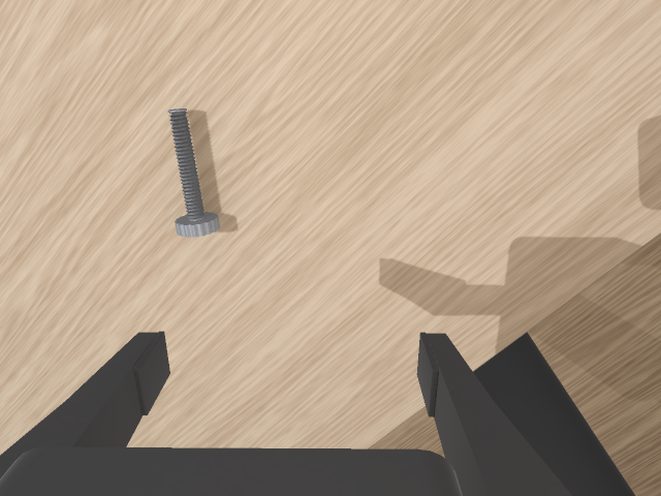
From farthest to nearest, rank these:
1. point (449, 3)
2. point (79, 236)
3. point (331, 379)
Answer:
point (331, 379) > point (79, 236) > point (449, 3)

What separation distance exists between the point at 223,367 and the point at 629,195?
8.52 inches

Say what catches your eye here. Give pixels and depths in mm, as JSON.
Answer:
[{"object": "bolt", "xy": [190, 183], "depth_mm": 201}]

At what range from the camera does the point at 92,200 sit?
21.8 cm

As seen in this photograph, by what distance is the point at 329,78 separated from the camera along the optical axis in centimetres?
19.4

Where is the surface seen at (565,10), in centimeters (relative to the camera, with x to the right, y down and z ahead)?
(9.2, -9.3, 18.2)

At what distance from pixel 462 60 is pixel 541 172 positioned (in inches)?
2.40

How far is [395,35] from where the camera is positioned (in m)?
0.187

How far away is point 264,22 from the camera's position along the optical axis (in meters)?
0.187

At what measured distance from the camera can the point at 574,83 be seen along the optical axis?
19.2cm

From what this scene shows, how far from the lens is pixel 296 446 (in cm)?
27.1

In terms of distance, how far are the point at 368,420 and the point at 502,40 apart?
0.661 feet

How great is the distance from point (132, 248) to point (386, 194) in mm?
126

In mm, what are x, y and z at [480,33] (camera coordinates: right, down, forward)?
(60, -86, 186)

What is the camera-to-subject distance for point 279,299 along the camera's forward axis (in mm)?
235

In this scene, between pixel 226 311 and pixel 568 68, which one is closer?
pixel 568 68

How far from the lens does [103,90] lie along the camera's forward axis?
19.9 cm

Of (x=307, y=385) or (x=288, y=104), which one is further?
(x=307, y=385)
